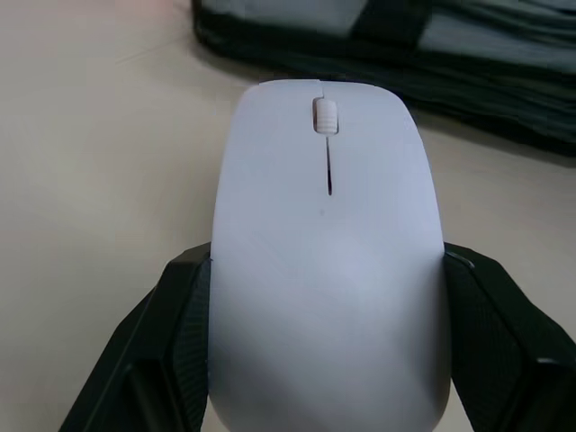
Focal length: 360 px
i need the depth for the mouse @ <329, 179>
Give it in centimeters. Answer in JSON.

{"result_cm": 8.5}

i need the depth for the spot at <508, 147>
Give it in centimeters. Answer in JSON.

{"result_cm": 21.4}

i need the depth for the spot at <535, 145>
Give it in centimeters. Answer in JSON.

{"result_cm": 21.3}

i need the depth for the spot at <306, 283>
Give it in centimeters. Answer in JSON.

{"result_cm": 7.2}

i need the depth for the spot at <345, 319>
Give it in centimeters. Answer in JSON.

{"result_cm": 7.0}

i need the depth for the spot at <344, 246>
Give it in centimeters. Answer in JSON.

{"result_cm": 7.6}

